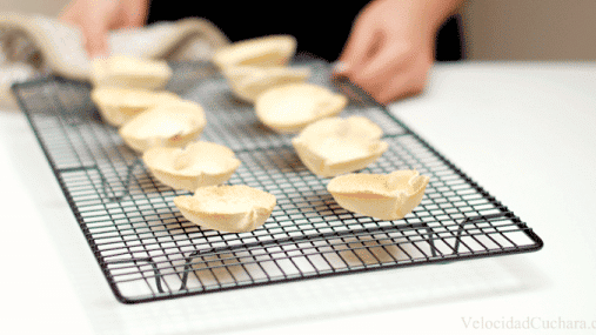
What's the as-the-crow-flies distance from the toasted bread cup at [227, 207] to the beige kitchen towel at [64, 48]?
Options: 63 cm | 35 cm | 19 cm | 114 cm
35 cm

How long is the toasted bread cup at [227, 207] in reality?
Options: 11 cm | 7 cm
7 cm

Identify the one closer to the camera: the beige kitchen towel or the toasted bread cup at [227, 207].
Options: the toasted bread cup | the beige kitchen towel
the toasted bread cup

